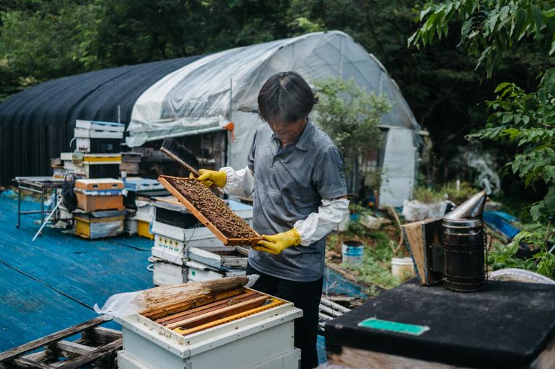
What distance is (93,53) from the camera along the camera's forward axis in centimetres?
2154

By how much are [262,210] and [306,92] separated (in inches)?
30.2

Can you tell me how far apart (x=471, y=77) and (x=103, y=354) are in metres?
14.1

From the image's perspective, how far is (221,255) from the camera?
5122 millimetres

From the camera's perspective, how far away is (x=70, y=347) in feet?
12.0

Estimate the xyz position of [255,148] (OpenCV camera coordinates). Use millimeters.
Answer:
(-141, -232, 3093)

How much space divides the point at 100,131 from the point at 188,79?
3.52 metres

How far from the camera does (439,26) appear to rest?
3.07m

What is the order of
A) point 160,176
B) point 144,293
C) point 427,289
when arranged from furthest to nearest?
1. point 160,176
2. point 144,293
3. point 427,289

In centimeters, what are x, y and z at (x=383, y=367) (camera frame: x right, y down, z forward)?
(35, 61, 160)

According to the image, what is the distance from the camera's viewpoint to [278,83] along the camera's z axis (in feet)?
8.68

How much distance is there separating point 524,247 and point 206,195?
219 inches

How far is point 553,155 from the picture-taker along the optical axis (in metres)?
3.20

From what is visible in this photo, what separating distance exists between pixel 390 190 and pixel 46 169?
33.2 feet

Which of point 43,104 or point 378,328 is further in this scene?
point 43,104

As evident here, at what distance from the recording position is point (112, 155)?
29.1 ft

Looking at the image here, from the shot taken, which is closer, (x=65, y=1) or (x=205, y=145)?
(x=205, y=145)

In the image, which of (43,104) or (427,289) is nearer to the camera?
(427,289)

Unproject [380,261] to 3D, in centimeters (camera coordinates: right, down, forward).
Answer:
(171, 127, 799)

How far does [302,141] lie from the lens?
2.79m

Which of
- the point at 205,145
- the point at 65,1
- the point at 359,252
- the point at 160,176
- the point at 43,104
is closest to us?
the point at 160,176

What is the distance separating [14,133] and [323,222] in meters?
16.0

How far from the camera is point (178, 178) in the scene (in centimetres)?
317
